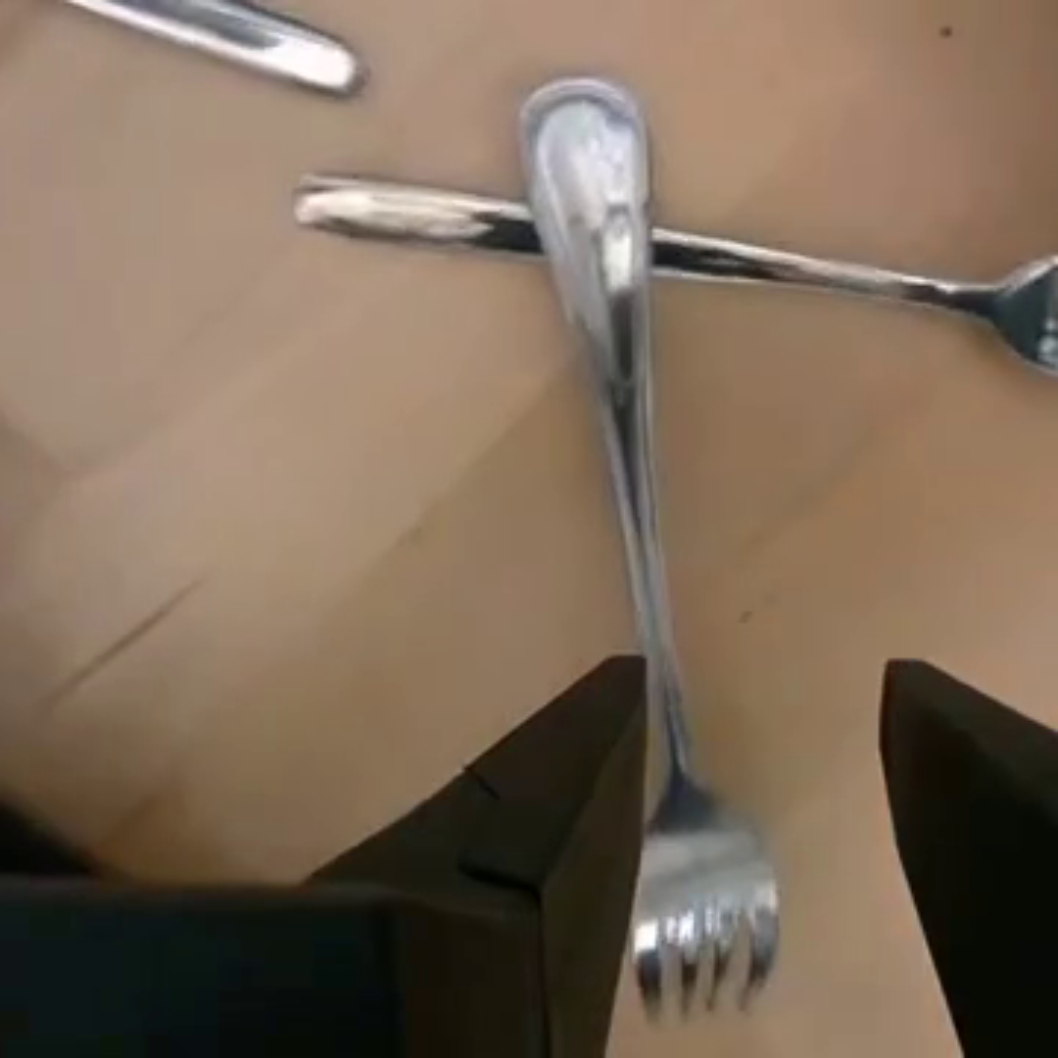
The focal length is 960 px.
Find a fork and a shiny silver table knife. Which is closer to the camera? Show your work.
Fork: pixel (709, 883), depth ≈ 19.3 cm
Shiny silver table knife: pixel (310, 69), depth ≈ 15.0 cm
Depths: 15.0 < 19.3
Closer to the camera: shiny silver table knife
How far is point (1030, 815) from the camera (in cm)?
6.9
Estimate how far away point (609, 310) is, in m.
0.160
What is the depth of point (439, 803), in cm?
7.1
